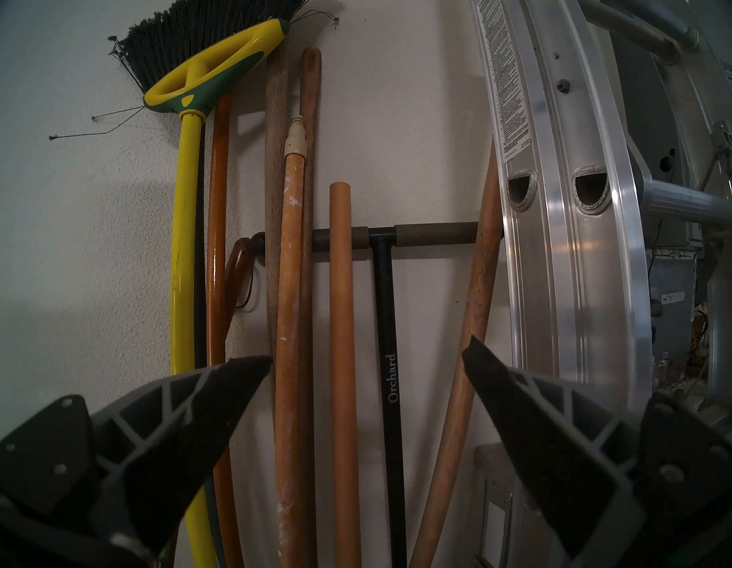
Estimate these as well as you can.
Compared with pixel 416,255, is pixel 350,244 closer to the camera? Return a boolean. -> True
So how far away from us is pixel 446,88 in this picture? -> About 51.6 centimeters.
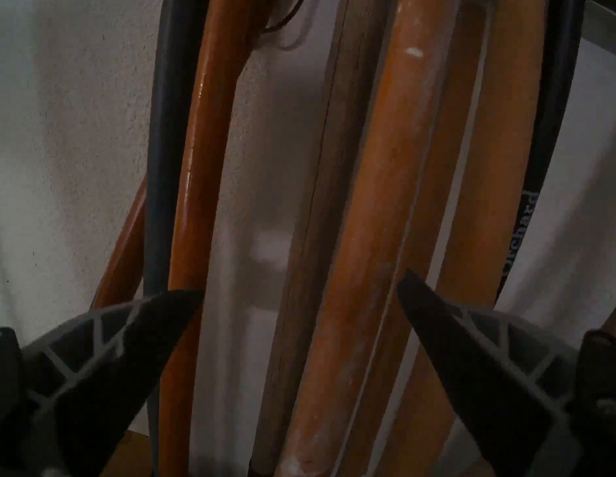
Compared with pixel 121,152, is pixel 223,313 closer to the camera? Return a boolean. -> False
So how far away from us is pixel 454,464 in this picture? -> About 44.0 centimeters.
